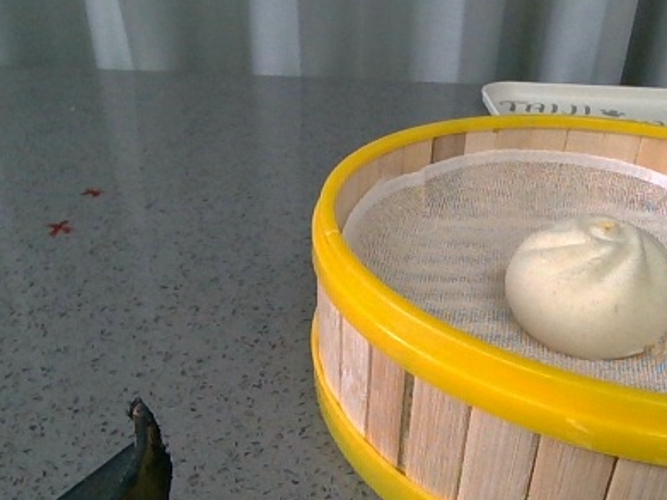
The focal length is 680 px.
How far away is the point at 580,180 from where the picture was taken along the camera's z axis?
0.332 meters

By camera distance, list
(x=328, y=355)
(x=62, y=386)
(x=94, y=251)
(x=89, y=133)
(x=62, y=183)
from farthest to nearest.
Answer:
(x=89, y=133) > (x=62, y=183) > (x=94, y=251) > (x=62, y=386) > (x=328, y=355)

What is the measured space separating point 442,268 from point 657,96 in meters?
0.473

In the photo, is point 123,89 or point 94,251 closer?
point 94,251

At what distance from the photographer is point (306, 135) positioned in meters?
0.522

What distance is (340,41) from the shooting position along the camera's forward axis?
0.678 meters

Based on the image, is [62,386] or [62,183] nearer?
[62,386]

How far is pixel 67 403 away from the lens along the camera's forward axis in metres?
0.245

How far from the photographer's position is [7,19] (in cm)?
68.5

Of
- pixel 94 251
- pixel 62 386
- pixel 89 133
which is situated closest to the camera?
pixel 62 386

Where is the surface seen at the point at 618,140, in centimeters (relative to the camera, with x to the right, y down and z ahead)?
(13.8, -5.3, 32.5)

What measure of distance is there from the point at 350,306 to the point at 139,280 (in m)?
0.163

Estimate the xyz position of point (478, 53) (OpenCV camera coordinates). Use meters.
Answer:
(0.140, -0.188, 0.665)

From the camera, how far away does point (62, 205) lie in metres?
0.401

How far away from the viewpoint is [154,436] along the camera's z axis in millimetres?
96

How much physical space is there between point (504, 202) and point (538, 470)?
0.185m

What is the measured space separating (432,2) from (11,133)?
0.382 metres

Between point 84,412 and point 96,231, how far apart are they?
0.498ft

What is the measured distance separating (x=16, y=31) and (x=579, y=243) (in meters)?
0.638

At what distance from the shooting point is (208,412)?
24.1 centimetres

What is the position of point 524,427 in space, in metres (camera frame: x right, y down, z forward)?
(0.045, 0.042, 0.155)

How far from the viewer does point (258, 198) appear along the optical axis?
0.409 metres

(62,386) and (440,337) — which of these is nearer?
(440,337)
